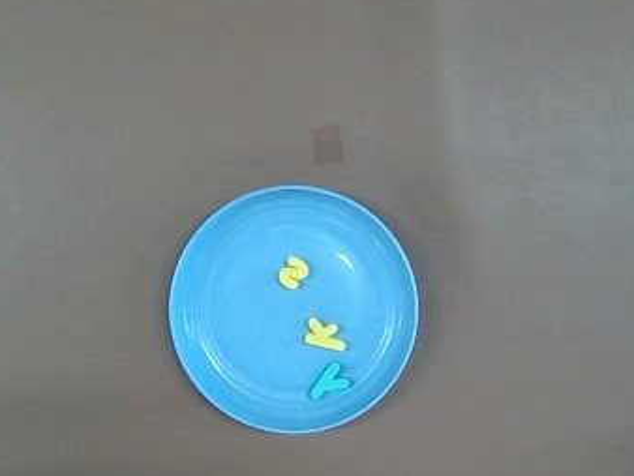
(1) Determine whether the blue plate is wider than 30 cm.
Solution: No.
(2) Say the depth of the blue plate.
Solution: Approximately 59.3 cm.
